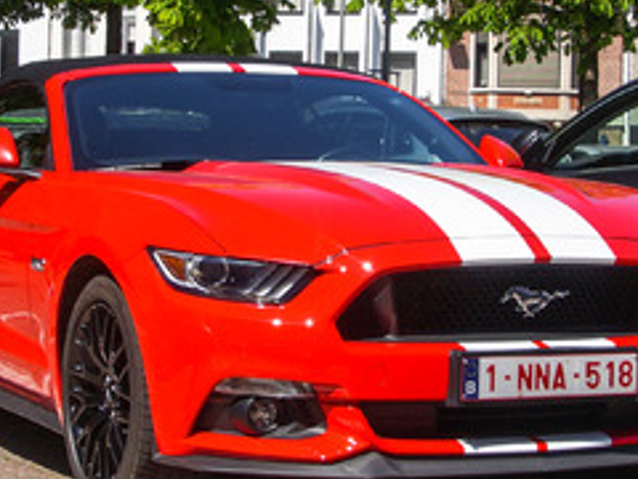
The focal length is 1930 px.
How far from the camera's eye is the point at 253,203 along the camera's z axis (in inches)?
231

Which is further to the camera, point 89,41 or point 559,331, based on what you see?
point 89,41

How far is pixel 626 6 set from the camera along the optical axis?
3340cm

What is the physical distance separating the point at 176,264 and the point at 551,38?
95.7 feet

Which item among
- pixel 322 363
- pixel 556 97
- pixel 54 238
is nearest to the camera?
pixel 322 363

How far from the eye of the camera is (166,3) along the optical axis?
30.7 m

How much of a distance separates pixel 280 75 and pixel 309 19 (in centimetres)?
5424

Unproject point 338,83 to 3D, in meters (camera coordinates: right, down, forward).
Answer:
(0.08, -0.60, 7.47)

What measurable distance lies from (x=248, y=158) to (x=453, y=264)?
141cm

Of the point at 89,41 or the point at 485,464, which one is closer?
the point at 485,464

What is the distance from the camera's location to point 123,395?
6.06 m

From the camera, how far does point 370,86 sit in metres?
7.60

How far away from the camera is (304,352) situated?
18.3ft

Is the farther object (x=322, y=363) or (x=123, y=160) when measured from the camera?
(x=123, y=160)

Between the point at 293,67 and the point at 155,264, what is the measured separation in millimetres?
1968

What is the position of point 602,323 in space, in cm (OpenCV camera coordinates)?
(87, 26, 595)

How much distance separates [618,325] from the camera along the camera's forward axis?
6.00 m

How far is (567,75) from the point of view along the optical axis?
195 ft

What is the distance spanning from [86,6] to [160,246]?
86.9ft

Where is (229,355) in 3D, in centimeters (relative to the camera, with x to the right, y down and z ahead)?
(-26, 33, 563)

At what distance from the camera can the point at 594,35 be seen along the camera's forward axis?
34.3 m

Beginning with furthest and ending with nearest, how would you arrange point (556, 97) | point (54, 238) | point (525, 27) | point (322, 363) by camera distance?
point (556, 97), point (525, 27), point (54, 238), point (322, 363)

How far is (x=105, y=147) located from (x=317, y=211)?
1.36m
